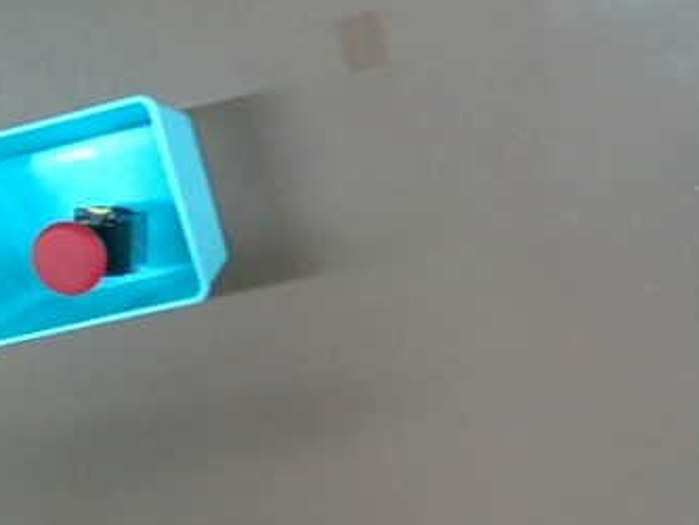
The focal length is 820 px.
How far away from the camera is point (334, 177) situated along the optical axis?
1.567ft

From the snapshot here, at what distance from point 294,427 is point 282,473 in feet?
0.108

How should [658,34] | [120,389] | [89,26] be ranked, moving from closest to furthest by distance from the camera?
[658,34] → [89,26] → [120,389]

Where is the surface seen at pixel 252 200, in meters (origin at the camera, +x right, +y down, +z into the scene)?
(-0.056, -0.036, 0.486)

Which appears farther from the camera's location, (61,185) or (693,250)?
(61,185)

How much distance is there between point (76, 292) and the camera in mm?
429

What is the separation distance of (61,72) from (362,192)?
7.38 inches

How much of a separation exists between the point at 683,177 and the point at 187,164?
0.277 m

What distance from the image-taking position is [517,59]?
0.452 meters

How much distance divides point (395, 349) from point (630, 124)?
189 millimetres

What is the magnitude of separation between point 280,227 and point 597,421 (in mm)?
225

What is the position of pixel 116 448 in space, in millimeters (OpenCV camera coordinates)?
(-149, 120, 528)

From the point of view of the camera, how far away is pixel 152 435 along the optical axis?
52.3 cm

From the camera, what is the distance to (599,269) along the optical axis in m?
0.469

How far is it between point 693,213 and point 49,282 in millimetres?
355

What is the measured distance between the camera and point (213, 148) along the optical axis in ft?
1.584

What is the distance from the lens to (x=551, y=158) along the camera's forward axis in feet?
1.510

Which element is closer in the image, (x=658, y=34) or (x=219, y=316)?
(x=658, y=34)

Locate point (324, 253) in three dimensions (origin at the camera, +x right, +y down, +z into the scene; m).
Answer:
(-0.014, -0.005, 0.487)

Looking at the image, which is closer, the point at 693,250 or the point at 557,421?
the point at 693,250

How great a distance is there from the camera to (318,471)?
51.5 cm

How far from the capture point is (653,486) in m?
0.491

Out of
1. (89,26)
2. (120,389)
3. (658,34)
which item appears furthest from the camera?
(120,389)
